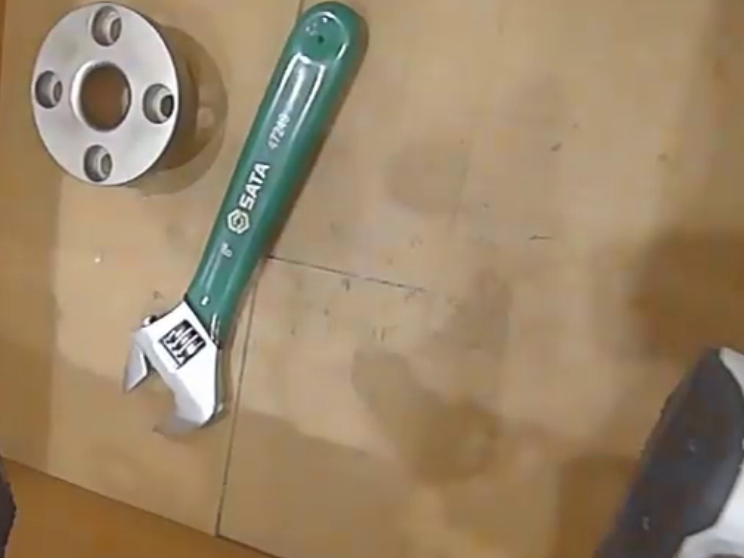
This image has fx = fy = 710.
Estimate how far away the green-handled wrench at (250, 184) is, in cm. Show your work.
Real size ~ 13.4 cm
Edges: (171, 386), (323, 3)
Size in pixels = sqrt((323 - 171)**2 + (386 - 3)**2) = 412 px
Depth = focal length * real size / size in pixels = 710 * 13.4 / 412 = 23.1 cm
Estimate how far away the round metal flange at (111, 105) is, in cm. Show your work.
Real size ~ 5.5 cm
Edges: (66, 14), (145, 171)
Size in pixels = sqrt((145 - 66)**2 + (171 - 14)**2) = 176 px
Depth = focal length * real size / size in pixels = 710 * 5.5 / 176 = 22.2 cm
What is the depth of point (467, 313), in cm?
22.3
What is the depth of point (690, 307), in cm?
20.1
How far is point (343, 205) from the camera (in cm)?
23.0
